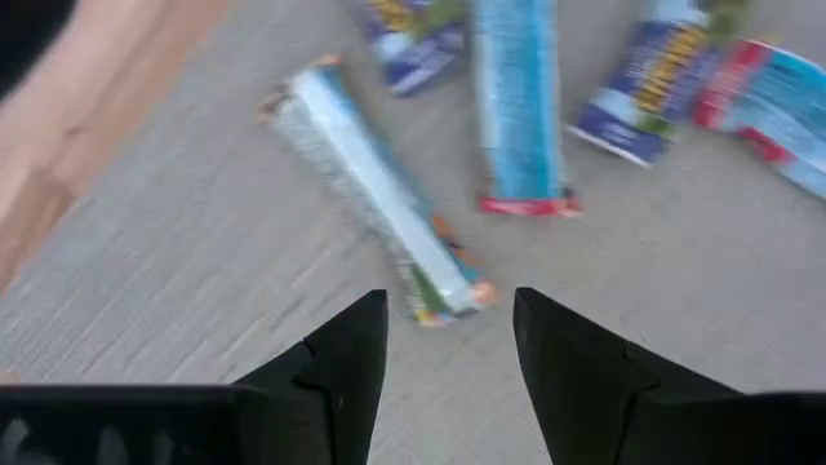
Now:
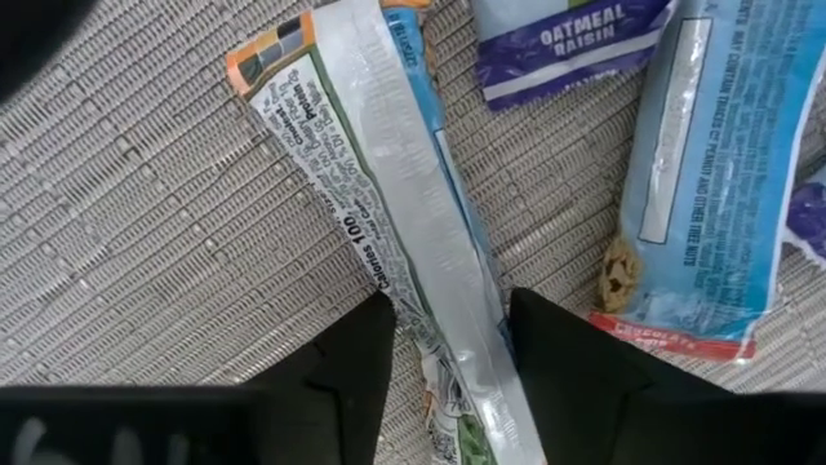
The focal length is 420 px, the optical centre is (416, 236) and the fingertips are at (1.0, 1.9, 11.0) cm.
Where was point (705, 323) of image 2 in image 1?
[536, 191]
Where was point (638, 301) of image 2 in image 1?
[500, 186]
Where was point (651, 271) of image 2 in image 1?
[498, 167]
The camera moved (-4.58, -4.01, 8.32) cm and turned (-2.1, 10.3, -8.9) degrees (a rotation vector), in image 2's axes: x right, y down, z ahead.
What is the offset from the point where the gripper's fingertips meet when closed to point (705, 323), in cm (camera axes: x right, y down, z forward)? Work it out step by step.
Same point in image 1: (536, 191)
Lens distortion: small
Corrected for the turn = (536, 191) rotated by (2.1, -10.3, 8.9) degrees = (465, 190)
Shift in x = 465 - 705 = -240 px
Pixels from centre = 465 - 416 = 49 px
Depth = (focal length · move right - pixels from centre · move ahead) / shift = (420 · (-4.58) - 49 · 8.32) / (-240) = (-1923.6 - 407.68) / (-240) = -2331.28 / (-240) = 9.7 cm
Right of the camera = (x - centre x) · depth / focal length = (705 - 416) · 9.7 / 420 = 6.7 cm
Down from the camera = (y - centre y) · depth / focal length = (323 - 236) · 9.7 / 420 = 2.0 cm
Offset = (right, down, depth) - fingertips = (6.7, 2.0, 9.7) - (1.0, 1.9, 11.0) = (5.7, 0.1, -1.3) cm
Would closing now pinch that exact spot? no
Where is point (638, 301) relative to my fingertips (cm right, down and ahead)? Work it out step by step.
Same point in image 1: (500, 186)
Lens distortion: small
Corrected for the turn = (500, 186) rotated by (2.1, -10.3, 8.9) degrees = (432, 179)
Shift in x = 432 - 638 = -206 px
Pixels from centre = 432 - 416 = 16 px
Depth = (focal length · move right - pixels from centre · move ahead) / shift = (420 · (-4.58) - 16 · 8.32) / (-206) = (-1923.6 - 133.12) / (-206) = -2056.72 / (-206) = 10.0 cm
Right of the camera = (x - centre x) · depth / focal length = (638 - 416) · 10.0 / 420 = 5.3 cm
Down from the camera = (y - centre y) · depth / focal length = (301 - 236) · 10.0 / 420 = 1.5 cm
Offset = (right, down, depth) - fingertips = (5.3, 1.5, 10.0) - (1.0, 1.9, 11.0) = (4.3, -0.4, -1.0) cm
Would closing now pinch that exact spot? maybe
